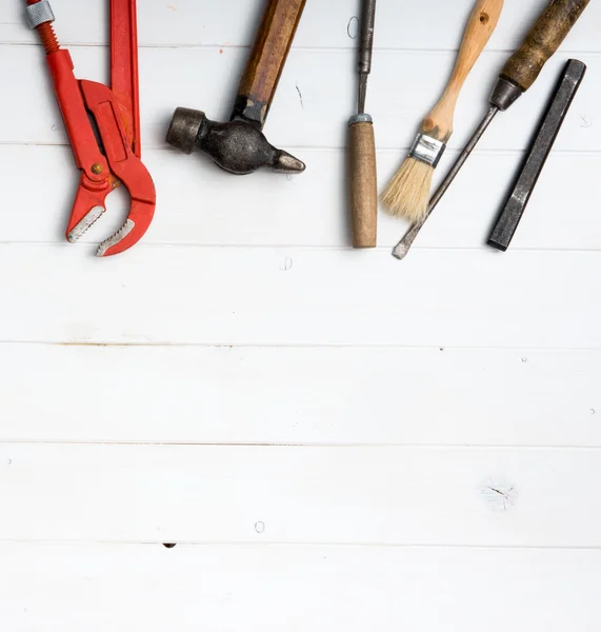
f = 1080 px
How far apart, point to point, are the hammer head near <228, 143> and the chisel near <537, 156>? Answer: 10 inches
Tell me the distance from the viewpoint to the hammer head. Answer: 33 inches
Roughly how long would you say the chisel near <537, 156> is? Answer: 7 inches
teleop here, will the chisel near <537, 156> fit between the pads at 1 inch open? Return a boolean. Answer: true
